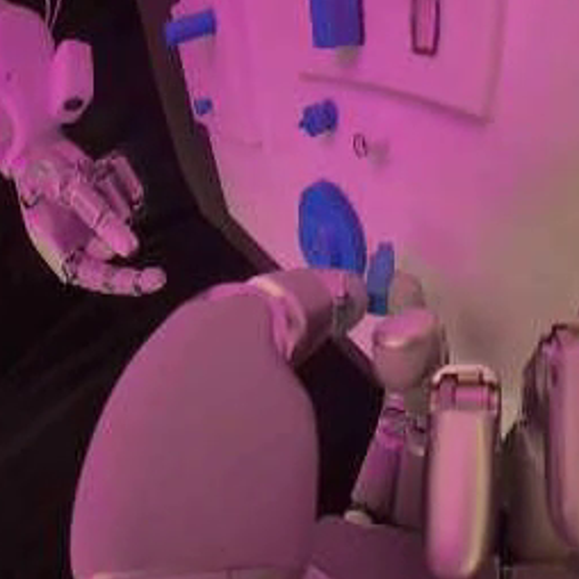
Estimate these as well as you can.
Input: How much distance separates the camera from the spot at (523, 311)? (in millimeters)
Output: I'd say 119 millimeters.
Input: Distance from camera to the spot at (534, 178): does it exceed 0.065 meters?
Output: Yes
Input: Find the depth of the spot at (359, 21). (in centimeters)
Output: It's about 11.8 centimeters away.
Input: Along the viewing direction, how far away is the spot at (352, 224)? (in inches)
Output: The spot at (352, 224) sits about 7.9 inches away.
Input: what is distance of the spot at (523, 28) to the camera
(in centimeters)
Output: About 7.0 centimeters from the camera.
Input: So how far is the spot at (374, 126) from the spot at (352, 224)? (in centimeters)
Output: Close to 6.0 centimeters.
